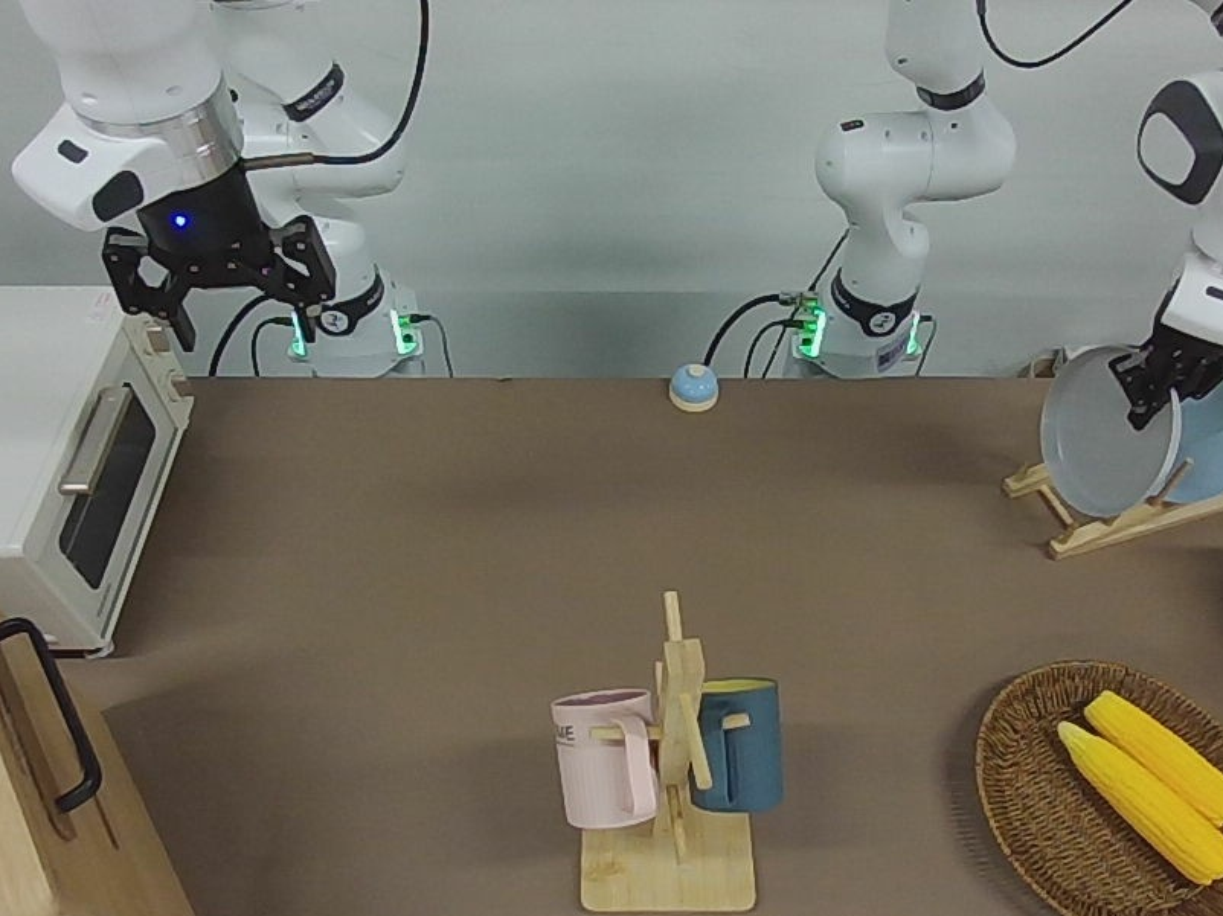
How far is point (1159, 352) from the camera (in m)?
0.890
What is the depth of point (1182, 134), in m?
0.775
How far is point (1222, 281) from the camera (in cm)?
79.6
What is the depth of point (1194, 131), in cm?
76.6
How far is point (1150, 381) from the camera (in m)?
0.938
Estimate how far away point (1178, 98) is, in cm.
78.3
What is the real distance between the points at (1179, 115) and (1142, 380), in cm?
26.4
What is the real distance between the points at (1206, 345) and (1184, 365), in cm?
5.4
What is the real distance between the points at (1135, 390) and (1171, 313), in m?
0.140
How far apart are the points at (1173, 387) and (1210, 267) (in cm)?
16.9
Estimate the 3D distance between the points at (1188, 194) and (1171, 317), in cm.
10.3
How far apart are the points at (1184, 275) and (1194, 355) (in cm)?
9.2
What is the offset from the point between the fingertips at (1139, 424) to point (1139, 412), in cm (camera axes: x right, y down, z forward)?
-1.6, -0.9, -2.8
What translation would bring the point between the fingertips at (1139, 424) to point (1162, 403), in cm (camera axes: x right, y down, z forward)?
0.5, -1.8, -3.3
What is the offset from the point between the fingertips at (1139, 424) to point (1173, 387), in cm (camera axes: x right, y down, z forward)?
0.4, -3.0, -5.4
